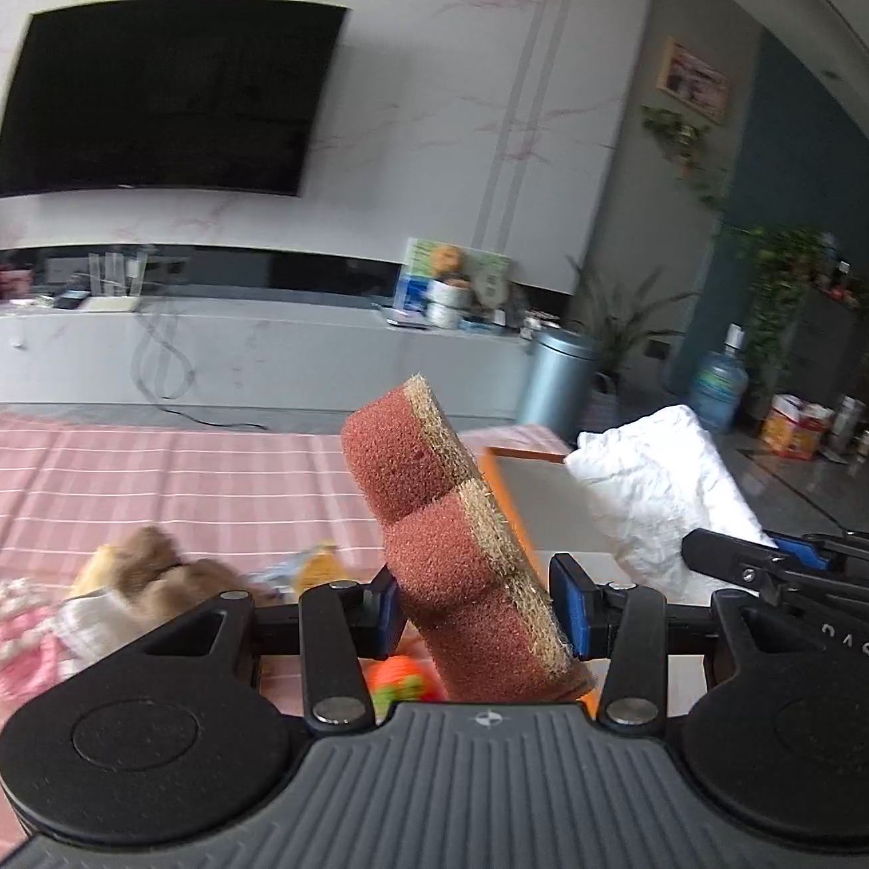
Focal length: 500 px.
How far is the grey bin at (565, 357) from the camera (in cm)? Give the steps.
True span ≈ 21.7 cm
Opposite edges: (529, 375), (588, 392)
Span in pixels = √((588 - 529)² + (392 - 375)²) = 61 px
Distance from the camera = focal length · true span / span in pixels = 500 · 21.7 / 61 = 177.9 cm
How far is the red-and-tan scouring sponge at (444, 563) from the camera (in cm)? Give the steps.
True span ≈ 3.0 cm
Opposite edges: (399, 587), (511, 529)
Span in pixels = √((511 - 399)² + (587 - 529)²) = 126 px
Distance from the camera = focal length · true span / span in pixels = 500 · 3.0 / 126 = 11.9 cm
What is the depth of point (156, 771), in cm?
4.0
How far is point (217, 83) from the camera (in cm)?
106.5
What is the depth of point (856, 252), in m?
2.735
